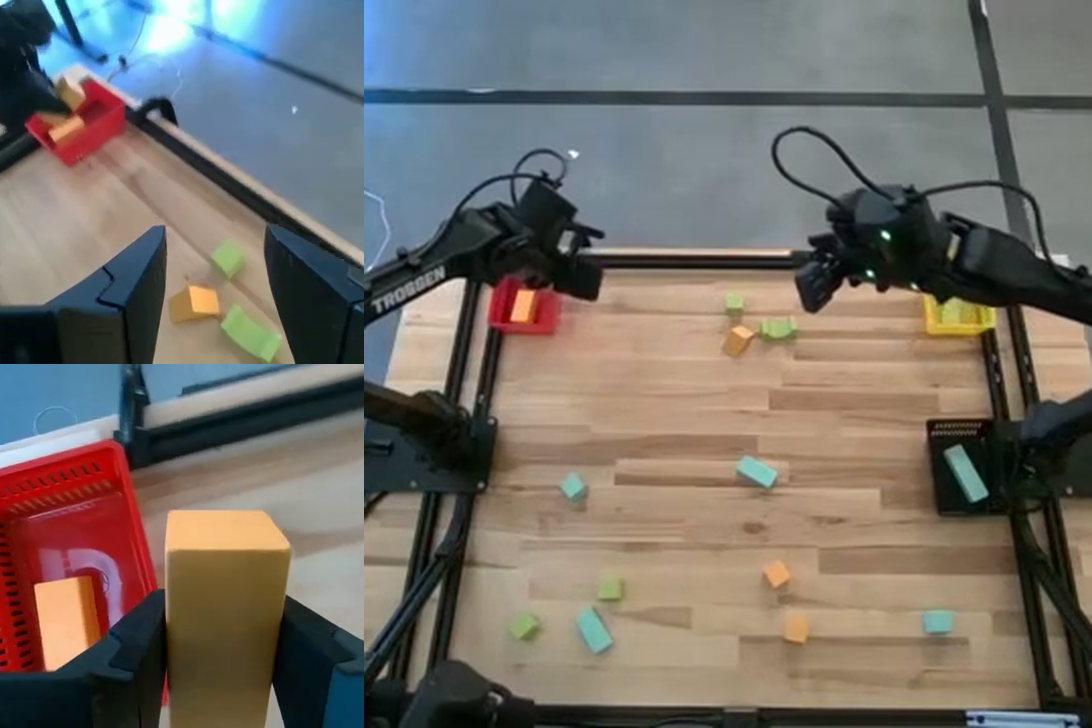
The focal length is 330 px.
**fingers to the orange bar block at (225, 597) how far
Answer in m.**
0.032 meters

